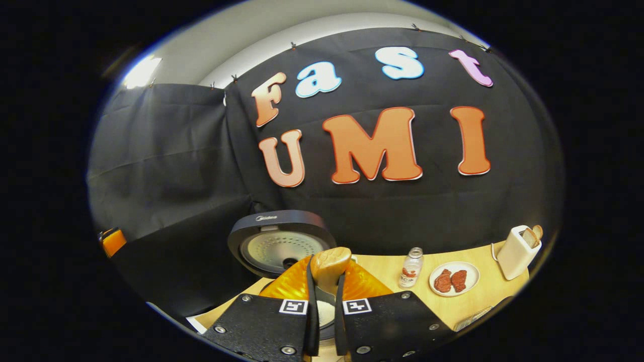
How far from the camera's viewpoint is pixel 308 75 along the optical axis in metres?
0.616

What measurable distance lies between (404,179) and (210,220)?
971mm

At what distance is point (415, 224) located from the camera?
1.884ft

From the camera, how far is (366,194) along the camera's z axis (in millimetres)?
646

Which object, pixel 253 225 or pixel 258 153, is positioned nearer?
pixel 253 225

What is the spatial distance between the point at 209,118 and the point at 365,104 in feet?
3.126

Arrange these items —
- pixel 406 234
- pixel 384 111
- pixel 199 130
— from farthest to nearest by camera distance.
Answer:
pixel 199 130 → pixel 406 234 → pixel 384 111

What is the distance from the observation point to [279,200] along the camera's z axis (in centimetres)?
99.8

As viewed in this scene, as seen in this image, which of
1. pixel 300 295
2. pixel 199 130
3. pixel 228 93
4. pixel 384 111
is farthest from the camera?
pixel 228 93

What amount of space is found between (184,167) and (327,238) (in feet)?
2.751

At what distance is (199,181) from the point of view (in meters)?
0.698

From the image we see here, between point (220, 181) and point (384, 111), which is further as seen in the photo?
point (220, 181)

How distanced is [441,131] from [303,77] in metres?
0.678

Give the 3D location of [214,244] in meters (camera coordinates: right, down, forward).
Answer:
(-0.608, 0.382, 0.695)

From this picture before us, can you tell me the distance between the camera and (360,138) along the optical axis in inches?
23.26

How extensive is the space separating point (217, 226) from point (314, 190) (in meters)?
0.605

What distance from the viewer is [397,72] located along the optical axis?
17.66 inches

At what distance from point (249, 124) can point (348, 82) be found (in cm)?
66.4

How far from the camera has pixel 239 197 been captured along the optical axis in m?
0.923

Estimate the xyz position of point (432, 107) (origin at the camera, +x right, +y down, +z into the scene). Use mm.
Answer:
(411, -327, 436)

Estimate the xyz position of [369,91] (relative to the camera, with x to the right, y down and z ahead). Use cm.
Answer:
(18.4, -41.9, 52.8)

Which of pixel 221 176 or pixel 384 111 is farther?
pixel 221 176

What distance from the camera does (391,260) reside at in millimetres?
574
